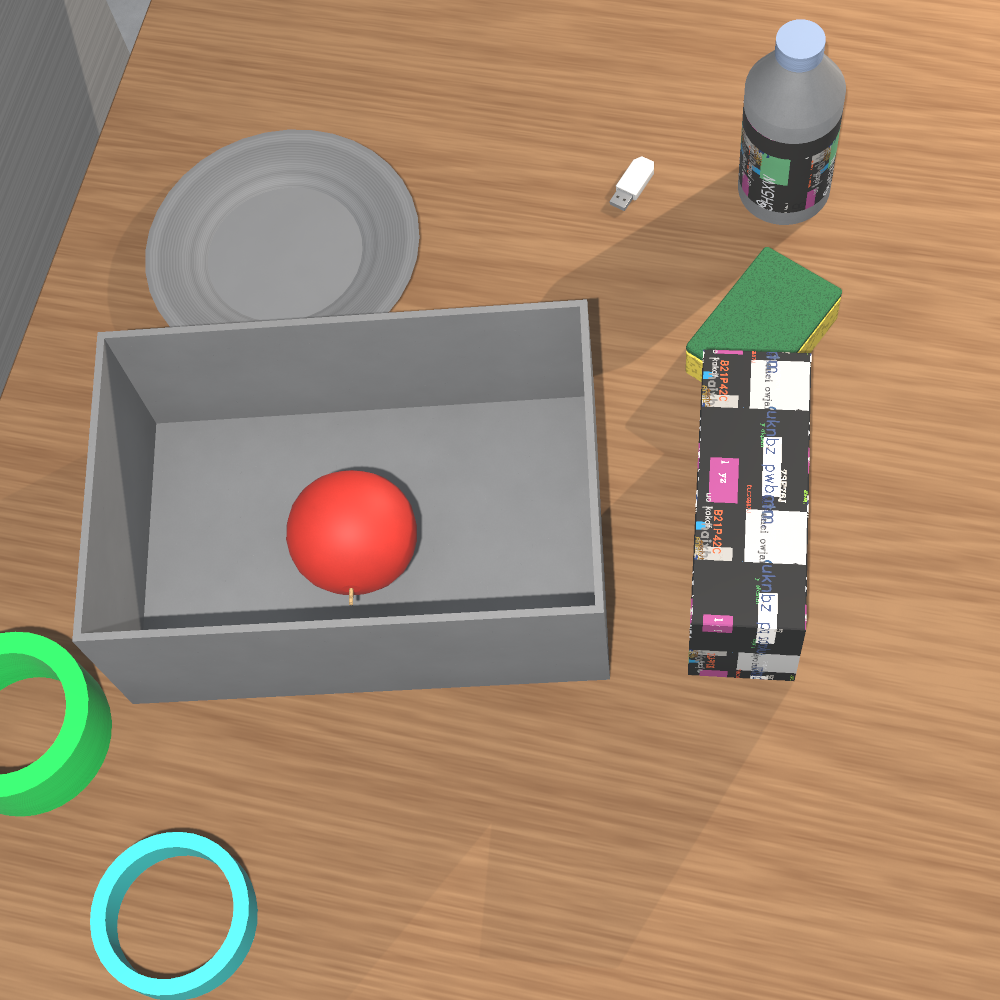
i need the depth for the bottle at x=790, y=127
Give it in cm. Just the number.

106.7

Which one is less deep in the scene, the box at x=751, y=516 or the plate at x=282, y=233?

box

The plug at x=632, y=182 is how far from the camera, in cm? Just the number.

118.2

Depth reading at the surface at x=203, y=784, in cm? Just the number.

104.1

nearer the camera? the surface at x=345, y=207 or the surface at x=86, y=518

surface at x=86, y=518

